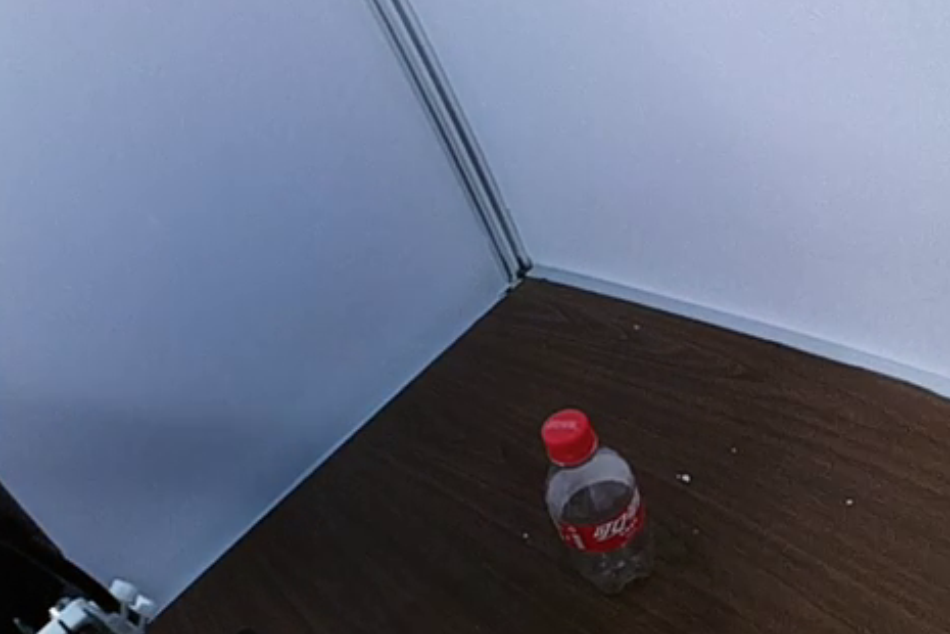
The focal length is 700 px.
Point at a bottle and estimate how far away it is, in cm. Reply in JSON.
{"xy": [591, 491], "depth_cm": 42.6}
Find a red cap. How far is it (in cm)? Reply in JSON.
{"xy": [568, 434], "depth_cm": 40.7}
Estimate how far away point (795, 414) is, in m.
0.523
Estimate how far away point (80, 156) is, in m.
0.576
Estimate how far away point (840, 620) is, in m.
0.386
